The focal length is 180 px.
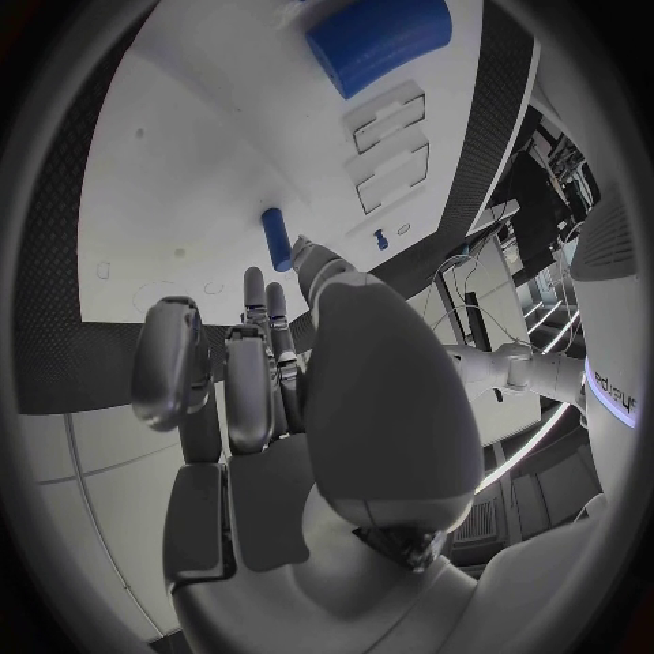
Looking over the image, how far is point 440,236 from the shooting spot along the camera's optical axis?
1.159 ft

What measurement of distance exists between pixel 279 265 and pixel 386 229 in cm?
17.1

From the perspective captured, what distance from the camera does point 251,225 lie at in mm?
147

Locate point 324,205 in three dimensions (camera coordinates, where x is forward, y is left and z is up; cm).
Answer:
(16.0, -0.2, 9.1)

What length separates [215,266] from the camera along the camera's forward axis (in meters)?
0.170

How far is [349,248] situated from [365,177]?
116 mm

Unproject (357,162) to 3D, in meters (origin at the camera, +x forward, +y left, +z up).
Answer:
(0.123, -0.028, 0.104)

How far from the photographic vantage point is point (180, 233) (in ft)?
0.375

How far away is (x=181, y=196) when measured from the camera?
3.58 inches

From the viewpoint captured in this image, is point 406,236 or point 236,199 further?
point 406,236

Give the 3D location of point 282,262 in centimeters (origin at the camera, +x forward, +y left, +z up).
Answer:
(13.0, 2.9, 3.7)

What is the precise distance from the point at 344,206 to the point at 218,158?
0.402 feet

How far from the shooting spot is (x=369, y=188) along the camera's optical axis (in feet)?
0.472

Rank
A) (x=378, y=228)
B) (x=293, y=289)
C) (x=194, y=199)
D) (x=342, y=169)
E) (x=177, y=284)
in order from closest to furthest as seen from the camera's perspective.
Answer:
(x=194, y=199) → (x=342, y=169) → (x=177, y=284) → (x=378, y=228) → (x=293, y=289)

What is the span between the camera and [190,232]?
0.119 m

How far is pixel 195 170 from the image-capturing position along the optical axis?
0.083m

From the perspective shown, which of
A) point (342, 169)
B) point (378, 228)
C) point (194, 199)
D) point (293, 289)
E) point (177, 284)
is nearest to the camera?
point (194, 199)

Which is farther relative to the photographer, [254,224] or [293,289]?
[293,289]

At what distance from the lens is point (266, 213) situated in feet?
0.457

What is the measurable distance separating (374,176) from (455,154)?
0.385ft

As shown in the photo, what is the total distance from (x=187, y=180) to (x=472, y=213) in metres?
0.483

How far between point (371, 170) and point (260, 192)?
3.52 inches
